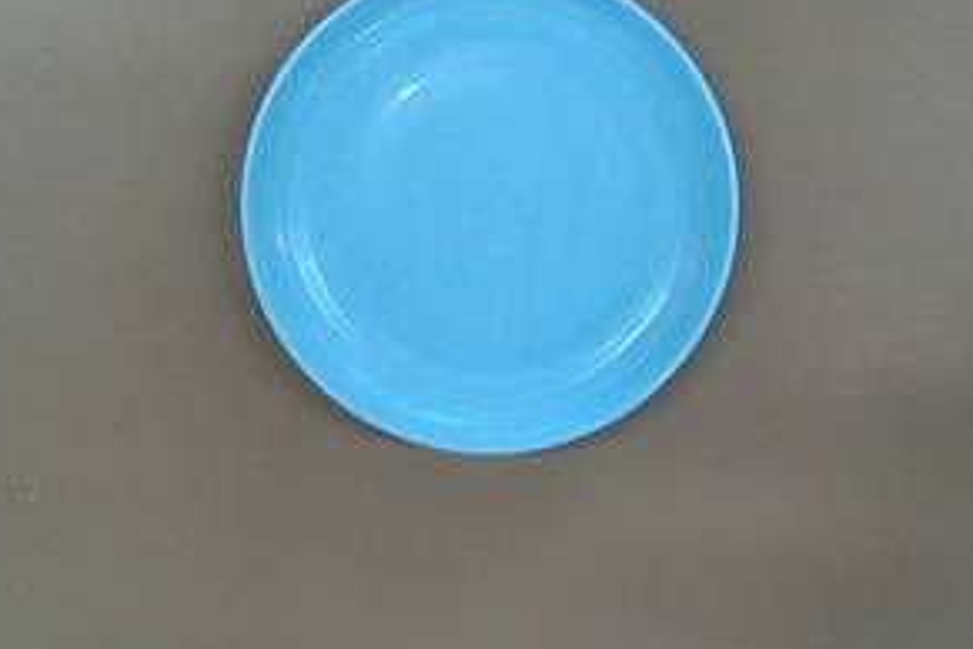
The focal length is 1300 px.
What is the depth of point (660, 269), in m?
0.54
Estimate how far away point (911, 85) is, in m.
0.53
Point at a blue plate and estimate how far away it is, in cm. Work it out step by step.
Position in the image: (493, 192)
Edges: (242, 205), (737, 205)
Size in the image = 737 − 242 = 495 px
Real size ≈ 20.1 cm
Distance from the camera = focal length × real size ÷ size in the image = 1300 × 20.1 ÷ 495 = 52.8 cm
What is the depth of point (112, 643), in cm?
57.9
